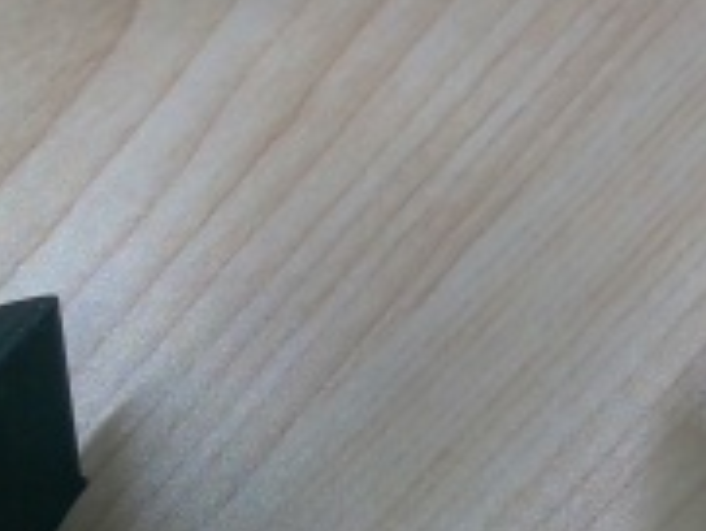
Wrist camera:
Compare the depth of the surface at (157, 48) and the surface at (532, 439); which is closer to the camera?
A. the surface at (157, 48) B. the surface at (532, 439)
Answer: B
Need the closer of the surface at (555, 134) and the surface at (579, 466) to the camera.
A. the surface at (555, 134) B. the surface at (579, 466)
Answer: B
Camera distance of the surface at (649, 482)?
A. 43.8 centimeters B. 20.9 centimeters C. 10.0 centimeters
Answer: C
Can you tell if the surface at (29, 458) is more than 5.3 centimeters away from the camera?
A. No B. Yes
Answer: B
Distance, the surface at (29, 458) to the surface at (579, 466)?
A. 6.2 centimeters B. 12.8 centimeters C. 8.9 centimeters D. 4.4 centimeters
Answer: A
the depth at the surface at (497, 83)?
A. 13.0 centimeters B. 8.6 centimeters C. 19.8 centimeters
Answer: A
